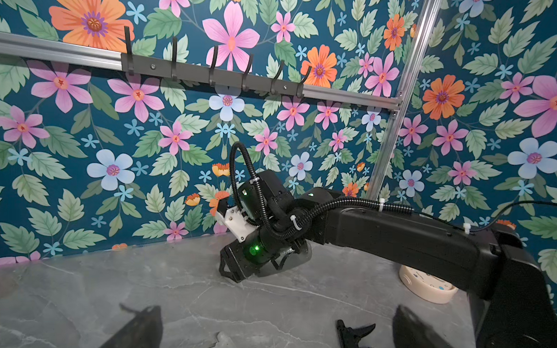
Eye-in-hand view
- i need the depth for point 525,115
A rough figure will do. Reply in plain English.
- The distance from the camera to point 525,115 comes out to 53 centimeters.
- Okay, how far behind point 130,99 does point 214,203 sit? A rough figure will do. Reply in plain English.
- The distance from the camera to point 214,203 minus the distance to point 130,99 comes out to 16 centimeters.
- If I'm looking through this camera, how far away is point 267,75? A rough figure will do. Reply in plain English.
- Seen from the camera, point 267,75 lies at a depth of 59 centimeters.
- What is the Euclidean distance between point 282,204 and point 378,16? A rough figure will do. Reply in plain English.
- A string stretched from point 282,204 to point 378,16 would measure 60 centimeters.
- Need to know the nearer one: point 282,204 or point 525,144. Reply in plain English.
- Of point 525,144 and point 282,204, the one nearer the lens is point 282,204.
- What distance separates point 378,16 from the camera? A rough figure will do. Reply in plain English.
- The distance from the camera to point 378,16 is 66 centimeters.
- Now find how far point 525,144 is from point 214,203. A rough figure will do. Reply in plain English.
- In the real scene, point 214,203 and point 525,144 are separated by 77 centimeters, point to point.
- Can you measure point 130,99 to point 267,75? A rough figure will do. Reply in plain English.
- The estimated distance from point 267,75 to point 130,99 is 30 centimeters.
